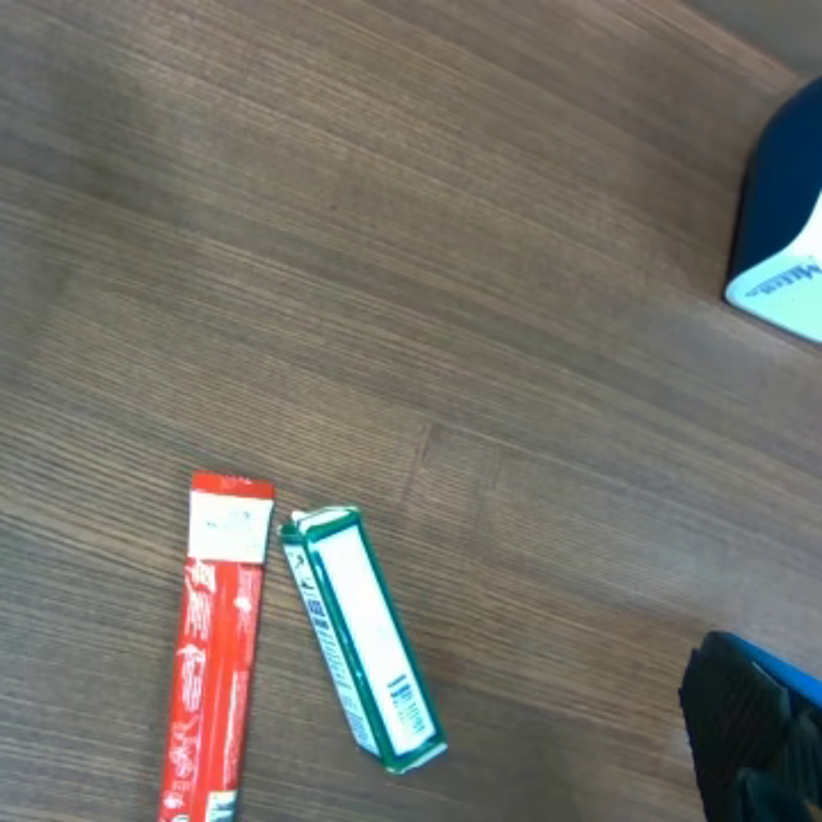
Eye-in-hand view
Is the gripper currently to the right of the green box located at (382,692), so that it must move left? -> no
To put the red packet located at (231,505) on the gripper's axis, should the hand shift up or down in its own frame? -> down
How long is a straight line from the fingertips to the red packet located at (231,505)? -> 19.7 cm
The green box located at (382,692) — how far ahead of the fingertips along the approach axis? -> 12.5 cm
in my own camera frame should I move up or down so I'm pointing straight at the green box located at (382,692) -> down
